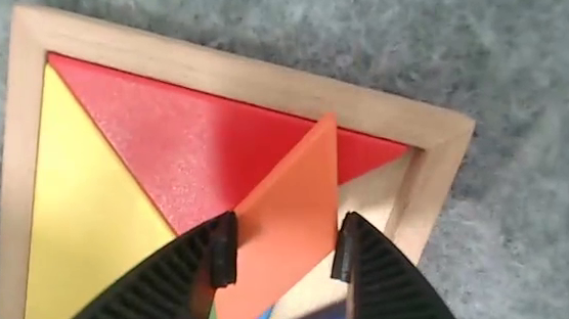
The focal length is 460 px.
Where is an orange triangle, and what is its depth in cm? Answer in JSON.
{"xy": [287, 209], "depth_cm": 11.4}
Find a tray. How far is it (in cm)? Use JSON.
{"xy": [233, 73], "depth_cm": 11.3}
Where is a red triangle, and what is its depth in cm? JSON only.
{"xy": [172, 143], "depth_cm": 12.0}
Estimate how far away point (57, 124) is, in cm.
12.0
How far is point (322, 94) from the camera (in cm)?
11.7
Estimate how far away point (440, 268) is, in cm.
14.1
